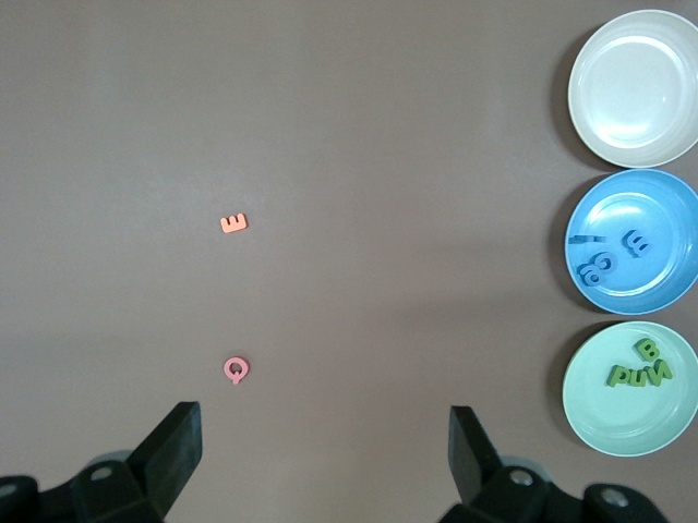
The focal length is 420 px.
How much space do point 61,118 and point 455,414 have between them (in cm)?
64.1

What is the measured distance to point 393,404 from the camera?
0.609m

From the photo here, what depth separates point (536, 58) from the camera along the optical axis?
1.838ft

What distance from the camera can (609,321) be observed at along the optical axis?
0.603 m

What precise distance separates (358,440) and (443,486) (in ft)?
0.482

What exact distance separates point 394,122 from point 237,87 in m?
0.213

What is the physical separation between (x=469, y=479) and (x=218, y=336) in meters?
0.521

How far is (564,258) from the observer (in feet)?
1.939

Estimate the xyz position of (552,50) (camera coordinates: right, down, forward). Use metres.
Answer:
(0.267, -0.288, 0.560)

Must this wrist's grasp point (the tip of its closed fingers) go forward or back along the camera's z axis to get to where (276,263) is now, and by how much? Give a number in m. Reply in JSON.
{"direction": "forward", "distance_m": 0.419}

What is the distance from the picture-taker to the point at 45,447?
0.606m

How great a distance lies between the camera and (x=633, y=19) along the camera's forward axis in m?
0.536

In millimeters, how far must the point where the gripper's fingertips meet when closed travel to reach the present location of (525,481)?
82

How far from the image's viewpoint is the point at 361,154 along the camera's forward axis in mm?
569

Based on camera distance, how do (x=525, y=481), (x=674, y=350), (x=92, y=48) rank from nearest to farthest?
(x=525, y=481) < (x=92, y=48) < (x=674, y=350)

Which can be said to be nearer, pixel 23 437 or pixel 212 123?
pixel 212 123

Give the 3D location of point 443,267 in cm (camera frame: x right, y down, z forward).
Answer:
(12.6, 0.2, 58.9)

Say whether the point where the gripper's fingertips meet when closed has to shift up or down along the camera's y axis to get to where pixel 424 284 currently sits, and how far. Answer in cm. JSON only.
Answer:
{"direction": "up", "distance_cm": 3.6}

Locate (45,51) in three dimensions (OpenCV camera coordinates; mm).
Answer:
(-400, -279, 546)

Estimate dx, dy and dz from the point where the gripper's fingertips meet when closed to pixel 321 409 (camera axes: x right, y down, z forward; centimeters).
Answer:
(-3.5, 14.4, 44.4)

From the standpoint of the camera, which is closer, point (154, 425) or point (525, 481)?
point (525, 481)

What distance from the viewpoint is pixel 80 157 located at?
0.562m

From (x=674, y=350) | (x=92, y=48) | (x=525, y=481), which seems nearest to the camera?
(x=525, y=481)

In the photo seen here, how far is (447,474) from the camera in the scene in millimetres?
623

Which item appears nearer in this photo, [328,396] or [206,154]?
[206,154]

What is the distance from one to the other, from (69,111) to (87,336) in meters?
0.305

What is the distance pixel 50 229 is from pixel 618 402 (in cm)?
83.9
